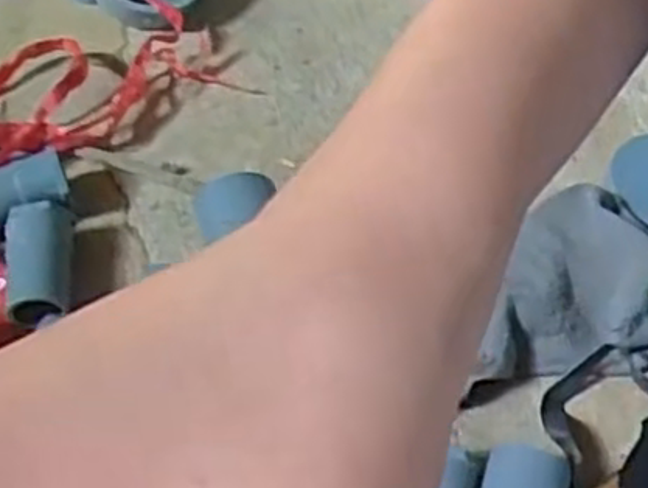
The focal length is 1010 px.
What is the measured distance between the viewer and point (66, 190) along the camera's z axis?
18.90 inches

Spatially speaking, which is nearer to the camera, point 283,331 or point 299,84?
point 283,331

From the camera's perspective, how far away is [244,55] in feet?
1.853

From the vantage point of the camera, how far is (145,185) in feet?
1.670

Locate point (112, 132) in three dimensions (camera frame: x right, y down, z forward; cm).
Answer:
(-10.8, -5.7, 51.8)

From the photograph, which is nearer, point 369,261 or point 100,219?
point 369,261

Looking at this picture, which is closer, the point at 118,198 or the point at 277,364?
the point at 277,364

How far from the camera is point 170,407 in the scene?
0.382 feet

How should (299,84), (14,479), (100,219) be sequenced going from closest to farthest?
(14,479) → (100,219) → (299,84)

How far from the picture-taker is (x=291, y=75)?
0.558 m

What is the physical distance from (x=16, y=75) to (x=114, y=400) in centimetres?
46.8

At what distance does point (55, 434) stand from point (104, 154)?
416 millimetres

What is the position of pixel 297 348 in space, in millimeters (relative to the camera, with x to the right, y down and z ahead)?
(-3, 13, 121)

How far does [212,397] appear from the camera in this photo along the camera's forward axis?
0.384 ft

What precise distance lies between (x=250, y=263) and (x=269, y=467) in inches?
1.10

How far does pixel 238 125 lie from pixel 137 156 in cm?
5.5

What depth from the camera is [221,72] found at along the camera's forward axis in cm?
55.6

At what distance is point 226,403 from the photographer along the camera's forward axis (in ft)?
0.383

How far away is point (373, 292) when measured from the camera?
129 mm

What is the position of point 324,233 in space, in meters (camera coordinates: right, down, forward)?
(0.000, -0.001, 0.136)

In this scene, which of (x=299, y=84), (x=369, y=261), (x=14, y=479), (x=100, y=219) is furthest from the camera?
(x=299, y=84)

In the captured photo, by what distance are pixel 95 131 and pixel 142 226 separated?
5.9 centimetres

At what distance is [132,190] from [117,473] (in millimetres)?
404
